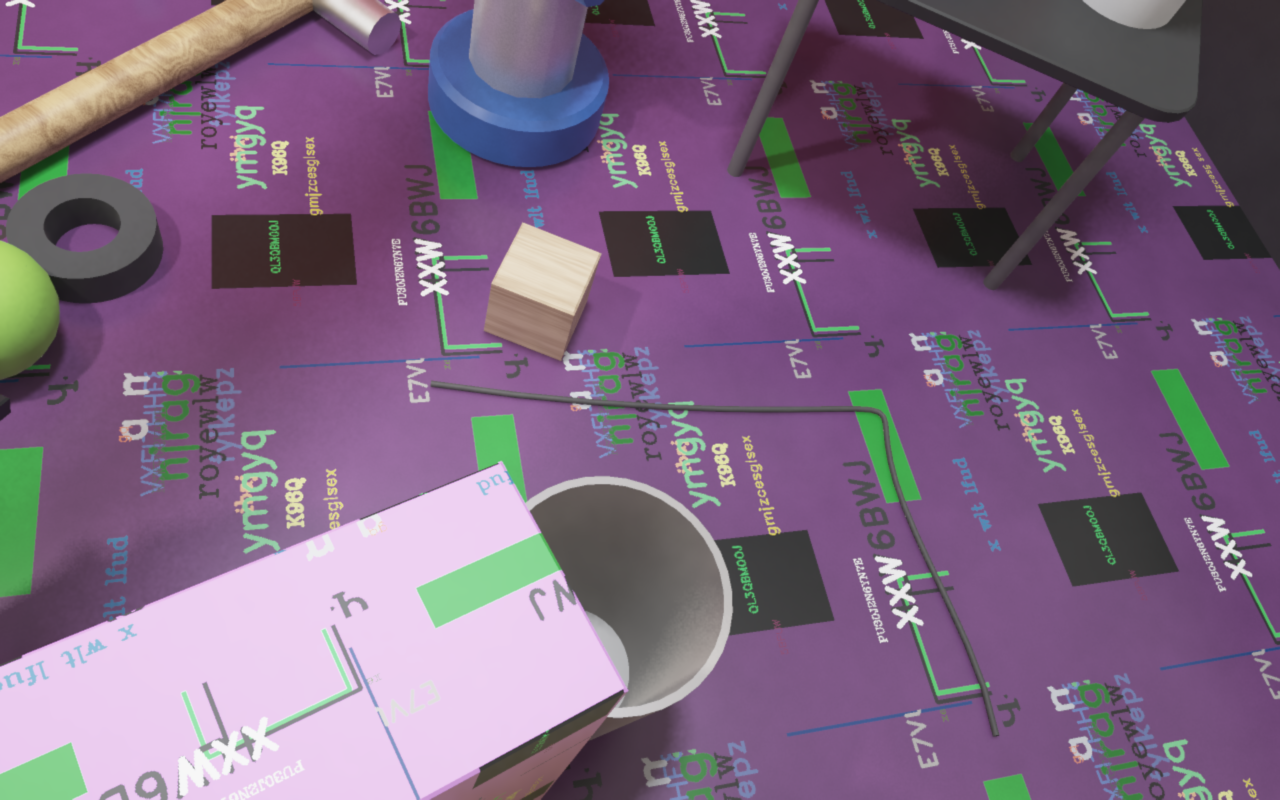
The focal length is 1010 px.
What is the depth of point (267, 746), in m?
0.19
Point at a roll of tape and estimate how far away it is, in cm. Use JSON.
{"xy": [81, 208], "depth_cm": 47.7}
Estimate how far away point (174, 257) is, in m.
0.49
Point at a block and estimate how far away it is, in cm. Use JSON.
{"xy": [540, 291], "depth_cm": 47.5}
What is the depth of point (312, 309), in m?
0.49
